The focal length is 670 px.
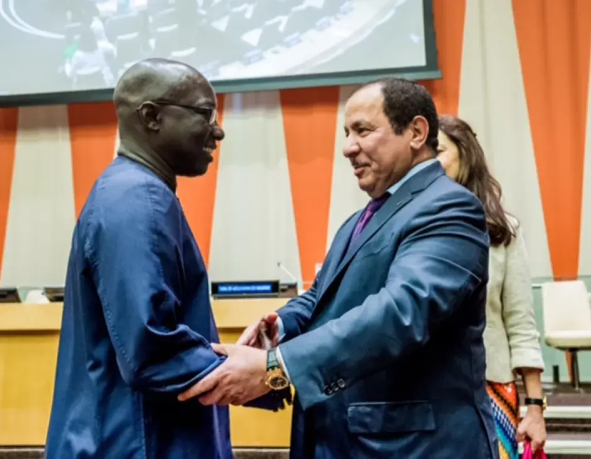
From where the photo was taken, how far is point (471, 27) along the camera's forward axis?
4.81 meters

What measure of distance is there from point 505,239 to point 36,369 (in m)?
2.05

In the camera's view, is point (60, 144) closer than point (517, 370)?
No

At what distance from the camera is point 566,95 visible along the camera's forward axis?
467cm

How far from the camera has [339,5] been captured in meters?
4.74

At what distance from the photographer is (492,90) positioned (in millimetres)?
4770

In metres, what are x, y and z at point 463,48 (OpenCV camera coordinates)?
(1.21, -1.30, 4.82)

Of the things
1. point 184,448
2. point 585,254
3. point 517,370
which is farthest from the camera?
point 585,254

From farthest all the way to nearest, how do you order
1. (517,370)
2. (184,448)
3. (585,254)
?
(585,254)
(517,370)
(184,448)

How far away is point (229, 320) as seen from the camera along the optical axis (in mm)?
2852

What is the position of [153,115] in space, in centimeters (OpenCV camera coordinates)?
(-28, -22, 130)

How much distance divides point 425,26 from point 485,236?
367 cm

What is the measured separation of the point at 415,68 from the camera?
459 centimetres

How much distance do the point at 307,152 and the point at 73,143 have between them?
6.20 ft

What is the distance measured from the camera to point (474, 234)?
4.00ft

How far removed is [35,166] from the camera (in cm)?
536

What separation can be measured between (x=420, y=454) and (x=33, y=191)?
15.8 ft

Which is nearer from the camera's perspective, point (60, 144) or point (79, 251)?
point (79, 251)

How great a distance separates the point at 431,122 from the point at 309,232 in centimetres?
352

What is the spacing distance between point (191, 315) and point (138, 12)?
14.1 ft

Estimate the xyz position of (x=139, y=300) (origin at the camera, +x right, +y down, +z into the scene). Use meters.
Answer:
(-0.25, 0.11, 1.08)

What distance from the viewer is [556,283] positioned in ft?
12.8

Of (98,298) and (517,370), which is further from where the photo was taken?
(517,370)
